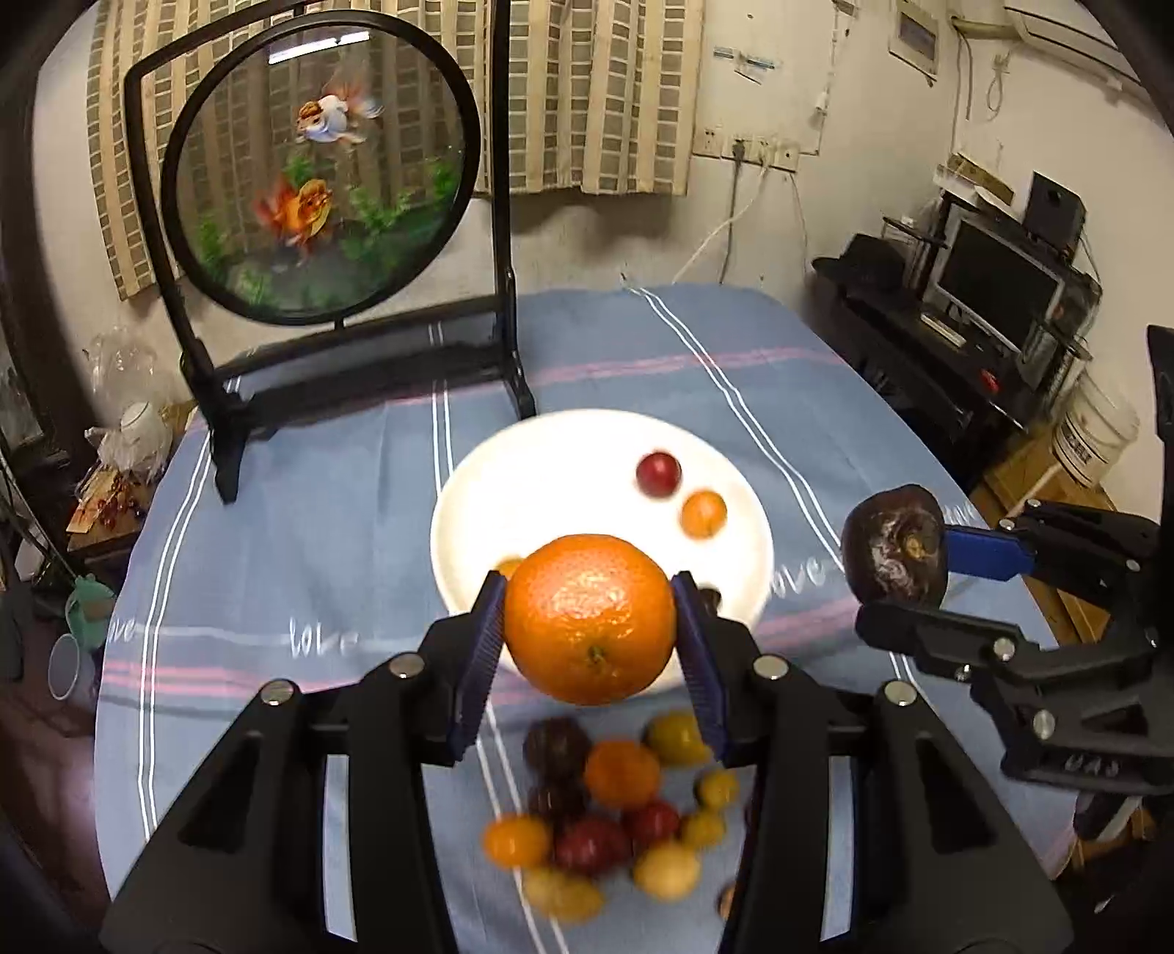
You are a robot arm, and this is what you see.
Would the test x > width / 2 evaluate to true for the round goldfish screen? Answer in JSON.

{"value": "no"}

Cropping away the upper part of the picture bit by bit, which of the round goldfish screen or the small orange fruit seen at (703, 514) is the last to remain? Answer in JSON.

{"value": "the small orange fruit"}

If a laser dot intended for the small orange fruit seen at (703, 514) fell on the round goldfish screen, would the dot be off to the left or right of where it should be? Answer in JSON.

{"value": "left"}

